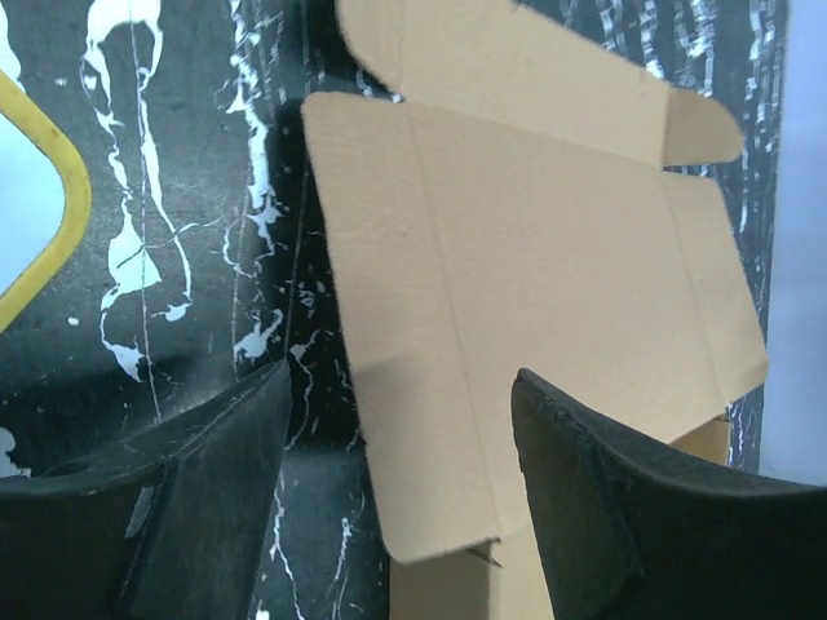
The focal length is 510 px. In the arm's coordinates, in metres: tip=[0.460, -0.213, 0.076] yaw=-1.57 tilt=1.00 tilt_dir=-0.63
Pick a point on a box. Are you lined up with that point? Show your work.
Box: at (512, 231)
Going straight down, the gripper lands at: (372, 370)
Offset right in the picture ≈ 0.095 m
Offset up in the picture ≈ 0.047 m
Picture right, in the arm's axes = (cos(yaw), sin(yaw)) = (cos(-1.57), sin(-1.57)) = (0.001, -1.000)
Picture up, in the arm's axes = (-sin(yaw), cos(yaw)) = (1.000, 0.001)
Move = offset right * picture right + offset up * picture up = 0.095 * (0.001, -1.000) + 0.047 * (1.000, 0.001) = (0.047, -0.095) m
New position = tip + move = (0.460, -0.213) + (0.047, -0.095) = (0.507, -0.308) m
Distance to move = sqrt(0.047^2 + (-0.095)^2) = 0.106 m
Lined up (within 0.02 m)? 0.106 >= 0.02, so no
